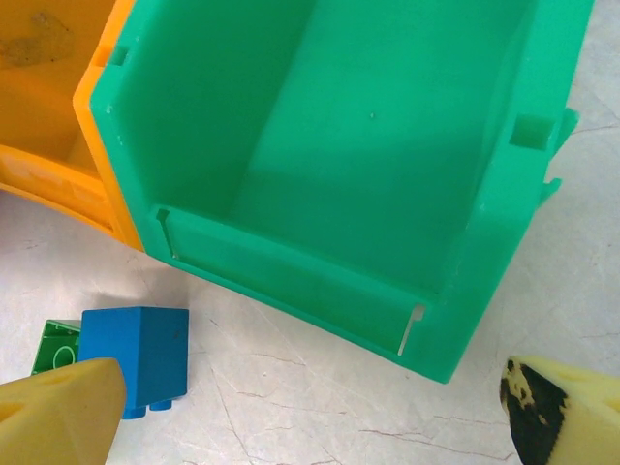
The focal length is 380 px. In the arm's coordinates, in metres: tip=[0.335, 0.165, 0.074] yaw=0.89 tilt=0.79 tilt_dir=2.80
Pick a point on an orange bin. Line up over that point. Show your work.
Orange bin: pixel (50, 167)
Going straight down, the gripper lands at: (361, 363)
Offset right in the image: about -0.124 m
Offset up in the image: about 0.083 m
Image right, in the arm's axes = (cos(yaw), sin(yaw)) = (cos(0.89), sin(0.89)) = (0.629, 0.777)
Image up, in the arm's axes = (-sin(yaw), cos(yaw)) = (-0.777, 0.629)
Move = offset right * image right + offset up * image up = -0.124 * (0.629, 0.777) + 0.083 * (-0.777, 0.629) = (-0.142, -0.044) m
New position = tip + move = (0.335, 0.165) + (-0.142, -0.044) = (0.193, 0.121) m
Length of the move = sqrt((-0.142)^2 + (-0.044)^2) = 0.149 m
Lined up before moving (within 0.02 m)? 0.149 >= 0.02, so no
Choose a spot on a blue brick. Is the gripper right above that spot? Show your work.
Blue brick: pixel (145, 338)
Going straight down, the gripper lands at: (361, 363)
Offset right in the image: about -0.083 m
Offset up in the image: about 0.010 m
Image right, in the arm's axes = (cos(yaw), sin(yaw)) = (cos(0.89), sin(0.89)) = (0.629, 0.777)
Image up, in the arm's axes = (-sin(yaw), cos(yaw)) = (-0.777, 0.629)
Move = offset right * image right + offset up * image up = -0.083 * (0.629, 0.777) + 0.010 * (-0.777, 0.629) = (-0.060, -0.058) m
New position = tip + move = (0.335, 0.165) + (-0.060, -0.058) = (0.275, 0.107) m
Length of the move = sqrt((-0.060)^2 + (-0.058)^2) = 0.083 m
Lined up (within 0.02 m)? 0.083 >= 0.02, so no
